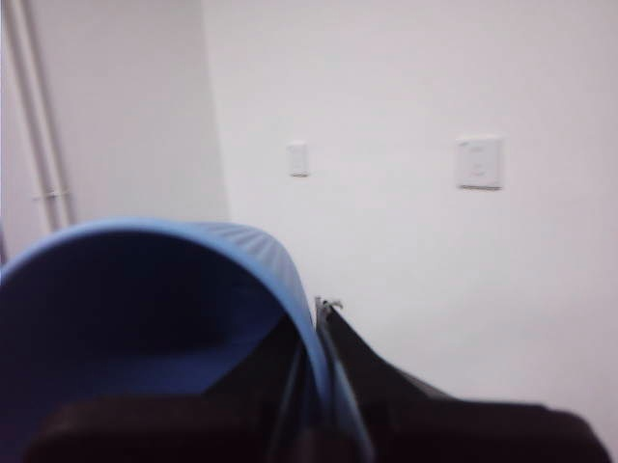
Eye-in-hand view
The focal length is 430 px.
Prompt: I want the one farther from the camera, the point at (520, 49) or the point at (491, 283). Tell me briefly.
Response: Probably the point at (491, 283).

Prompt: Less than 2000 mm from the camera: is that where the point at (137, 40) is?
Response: Yep.

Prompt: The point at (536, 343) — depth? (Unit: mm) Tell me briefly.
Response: 779 mm from the camera.

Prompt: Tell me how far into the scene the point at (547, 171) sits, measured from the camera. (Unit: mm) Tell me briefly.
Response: Roughly 694 mm.

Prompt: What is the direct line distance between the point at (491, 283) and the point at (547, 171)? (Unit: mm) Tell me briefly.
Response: Close to 232 mm.

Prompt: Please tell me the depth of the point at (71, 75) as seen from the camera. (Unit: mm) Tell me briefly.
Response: 1145 mm or so.

